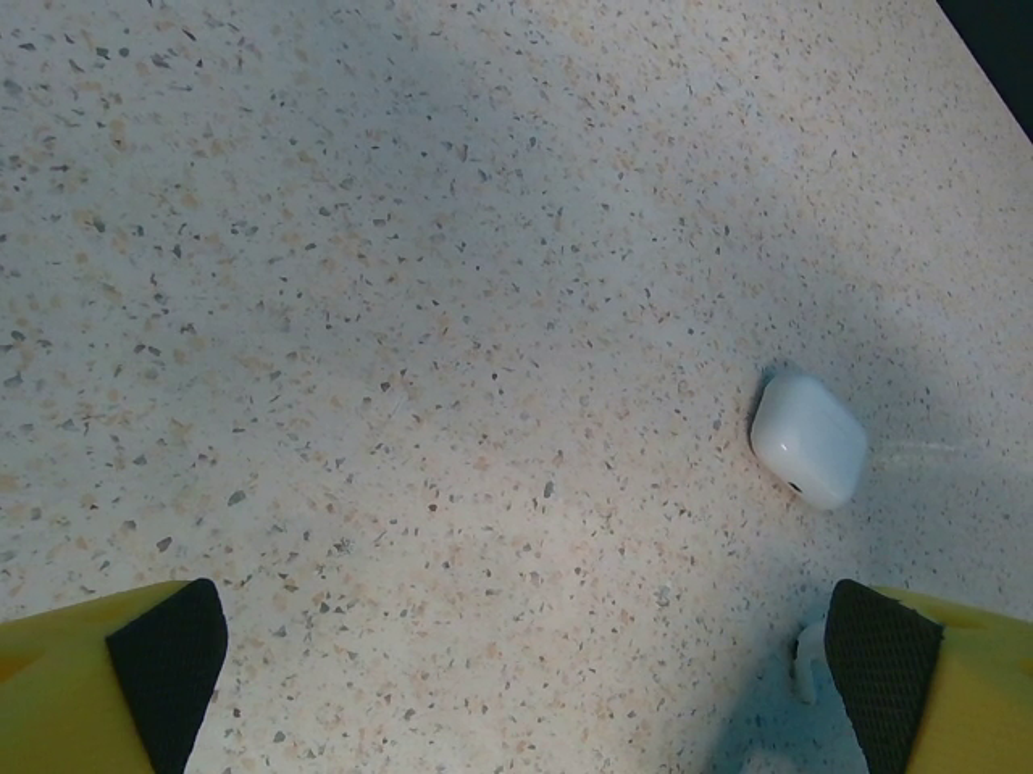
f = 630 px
open gripper how much for the white case? In mm, please. Around 59 millimetres
Compute the depth of the white case in camera coordinates. In mm, please. Around 251 millimetres
